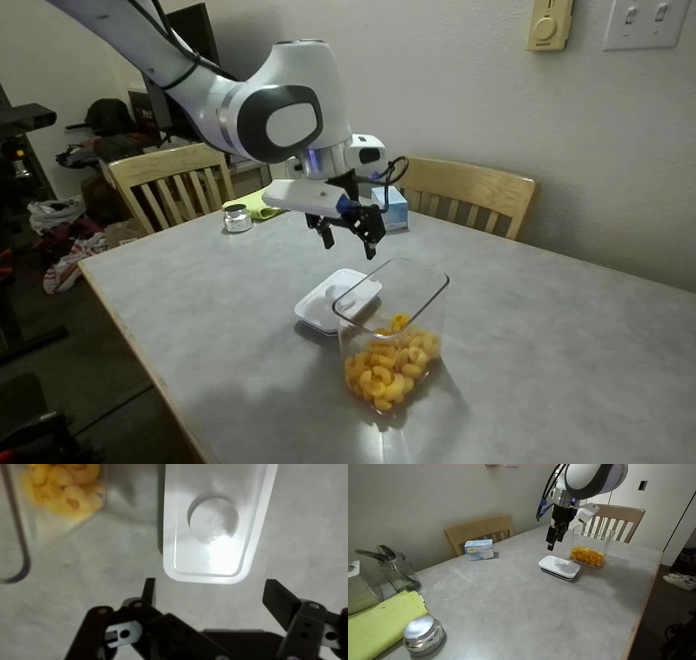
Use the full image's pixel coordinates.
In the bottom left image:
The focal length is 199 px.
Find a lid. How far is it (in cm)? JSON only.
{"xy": [190, 557], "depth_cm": 27.3}
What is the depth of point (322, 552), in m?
0.26
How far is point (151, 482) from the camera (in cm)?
23.1
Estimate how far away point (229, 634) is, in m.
0.09
